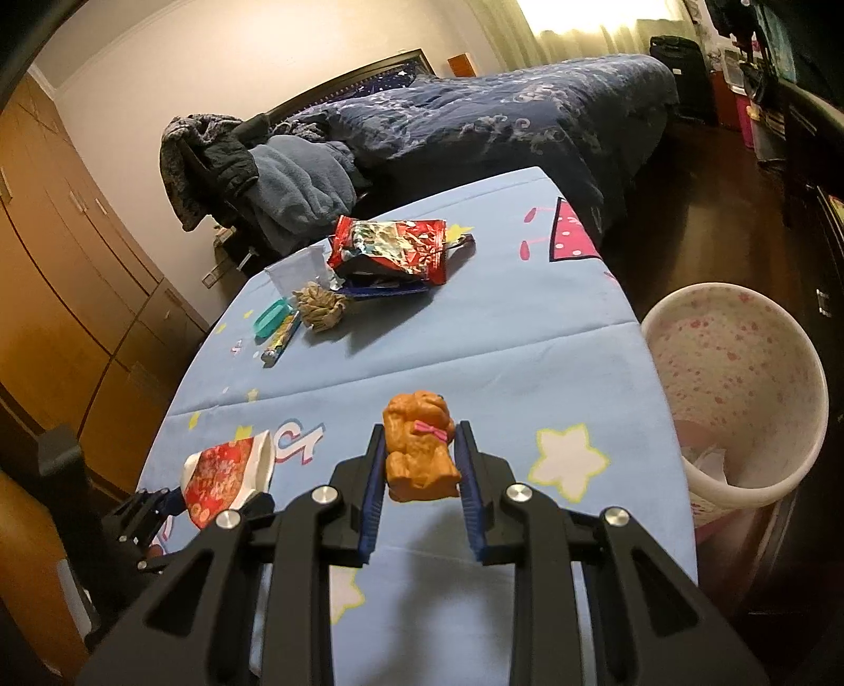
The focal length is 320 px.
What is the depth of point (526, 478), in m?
0.138
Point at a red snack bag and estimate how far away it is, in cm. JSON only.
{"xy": [405, 248], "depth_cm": 27.8}
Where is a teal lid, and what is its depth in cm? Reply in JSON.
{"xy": [277, 313], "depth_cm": 36.6}
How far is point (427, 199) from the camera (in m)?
0.428
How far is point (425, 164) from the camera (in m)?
0.696
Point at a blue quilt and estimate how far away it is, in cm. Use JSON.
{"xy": [587, 120], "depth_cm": 48.4}
